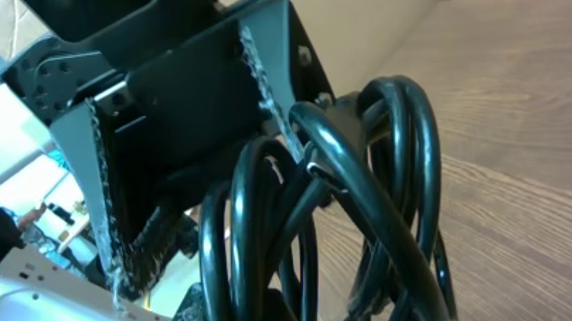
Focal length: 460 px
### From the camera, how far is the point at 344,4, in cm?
101.0 centimeters

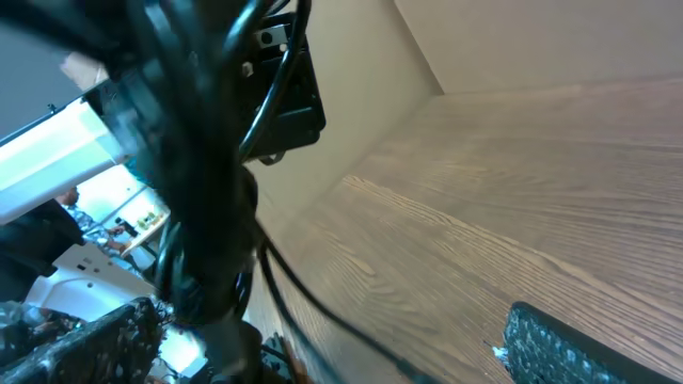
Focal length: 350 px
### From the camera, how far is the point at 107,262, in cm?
39.2 centimeters

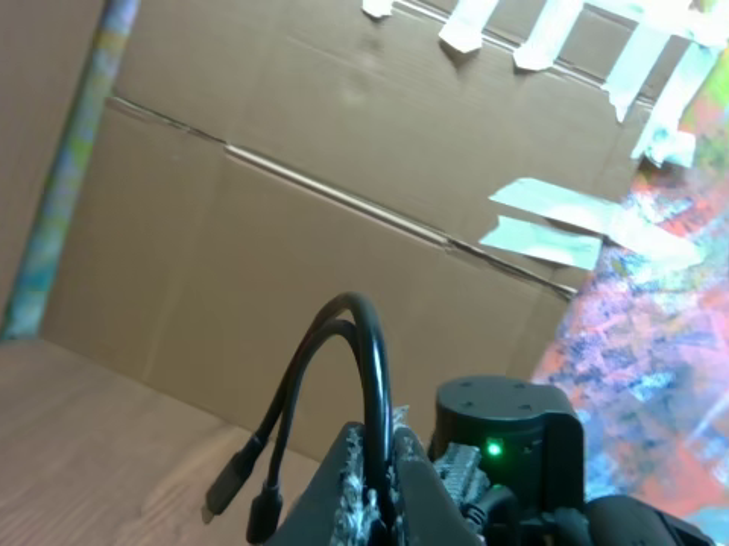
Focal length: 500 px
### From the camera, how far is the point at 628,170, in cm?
72.4 centimeters

